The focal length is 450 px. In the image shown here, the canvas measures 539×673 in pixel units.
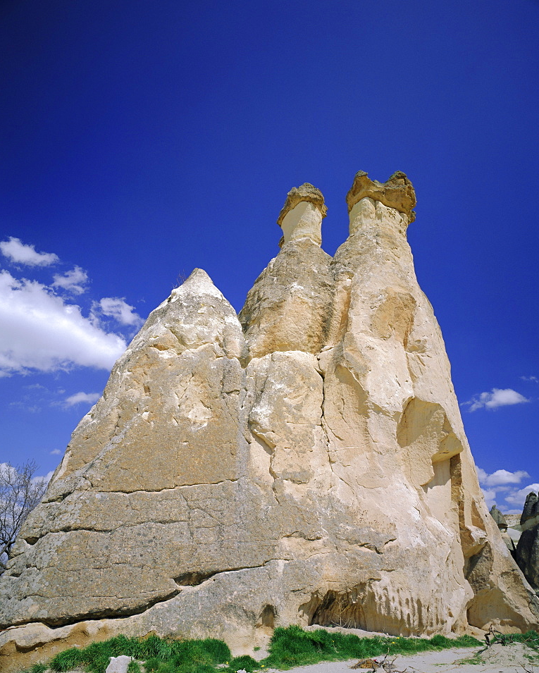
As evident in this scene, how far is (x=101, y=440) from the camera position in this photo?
785 centimetres

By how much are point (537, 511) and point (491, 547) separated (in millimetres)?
12366

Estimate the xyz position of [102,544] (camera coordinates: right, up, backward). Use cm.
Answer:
(-246, -306, -661)

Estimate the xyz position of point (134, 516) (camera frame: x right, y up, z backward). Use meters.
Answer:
(-2.08, -2.78, -6.94)

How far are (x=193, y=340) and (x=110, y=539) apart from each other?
3.81 m

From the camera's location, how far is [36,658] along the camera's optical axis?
585 centimetres

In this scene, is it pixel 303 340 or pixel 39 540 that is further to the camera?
pixel 303 340

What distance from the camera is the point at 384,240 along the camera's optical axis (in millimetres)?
11123

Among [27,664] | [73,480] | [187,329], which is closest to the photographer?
[27,664]

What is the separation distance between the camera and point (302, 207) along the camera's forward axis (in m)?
12.5

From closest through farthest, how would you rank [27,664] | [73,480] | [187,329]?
[27,664]
[73,480]
[187,329]

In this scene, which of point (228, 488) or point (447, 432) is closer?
point (228, 488)

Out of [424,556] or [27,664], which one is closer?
[27,664]

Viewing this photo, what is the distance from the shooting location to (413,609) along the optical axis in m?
7.21

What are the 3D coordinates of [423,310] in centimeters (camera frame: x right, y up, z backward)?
(372, 63, -1079)

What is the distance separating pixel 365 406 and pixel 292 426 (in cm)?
147

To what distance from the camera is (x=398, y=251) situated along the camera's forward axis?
11218mm

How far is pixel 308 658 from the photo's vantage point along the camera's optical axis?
6149mm

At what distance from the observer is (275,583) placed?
6817 mm

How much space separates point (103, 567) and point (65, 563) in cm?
53

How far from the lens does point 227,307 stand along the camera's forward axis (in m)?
9.89

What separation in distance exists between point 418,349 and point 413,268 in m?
2.58

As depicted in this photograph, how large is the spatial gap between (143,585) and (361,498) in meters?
3.75
